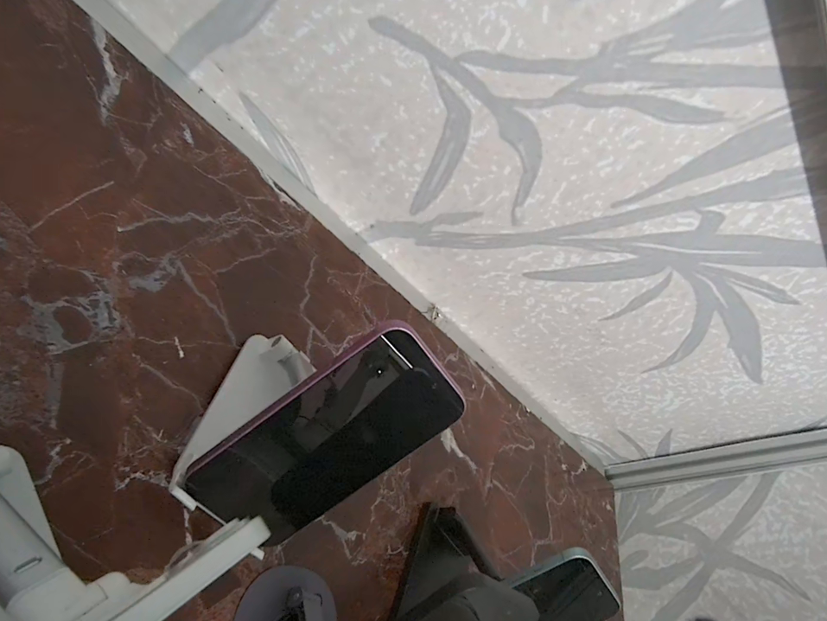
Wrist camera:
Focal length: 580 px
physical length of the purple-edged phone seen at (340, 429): 14 cm
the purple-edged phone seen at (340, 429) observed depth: 31 cm
